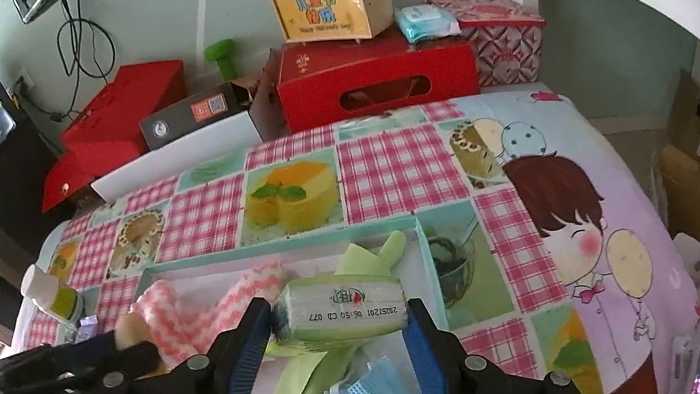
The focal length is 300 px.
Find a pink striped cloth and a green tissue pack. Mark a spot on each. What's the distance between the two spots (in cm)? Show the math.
Pink striped cloth: at (184, 329), depth ≈ 22.9 cm
Green tissue pack: at (323, 311), depth ≈ 9.5 cm
Gap across the image ≈ 14.1 cm
Depth gap = 22.9 − 9.5 = 13.4 cm
Straight-line distance = √(gap across the image² + depth gap²) = √(14.1² + 13.4²) = 19.5 cm
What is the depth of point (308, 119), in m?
0.461
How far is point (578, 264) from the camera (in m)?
0.190
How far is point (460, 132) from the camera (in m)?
0.321
